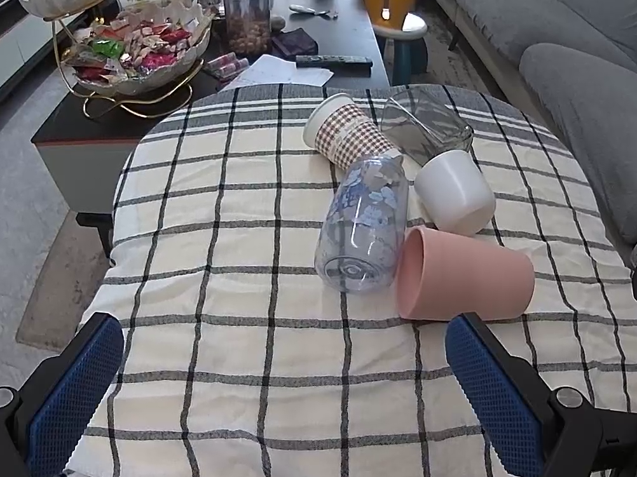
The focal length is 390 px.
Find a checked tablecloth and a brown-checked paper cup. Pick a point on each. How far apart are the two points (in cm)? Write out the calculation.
Checked tablecloth: at (264, 378), depth ≈ 28.2 cm
Brown-checked paper cup: at (346, 133), depth ≈ 38.9 cm
Difference across the image ≈ 22.1 cm
Depth difference = 38.9 - 28.2 = 10.7 cm
Distance = sqrt(difference across the image^2 + depth difference^2) = sqrt(22.1^2 + 10.7^2) = 24.6 cm
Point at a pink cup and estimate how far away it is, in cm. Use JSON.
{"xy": [464, 282], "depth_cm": 26.6}
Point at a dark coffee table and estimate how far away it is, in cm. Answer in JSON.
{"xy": [350, 28], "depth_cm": 92.8}
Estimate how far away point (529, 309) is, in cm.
30.4
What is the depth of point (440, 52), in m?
1.69
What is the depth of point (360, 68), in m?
0.76
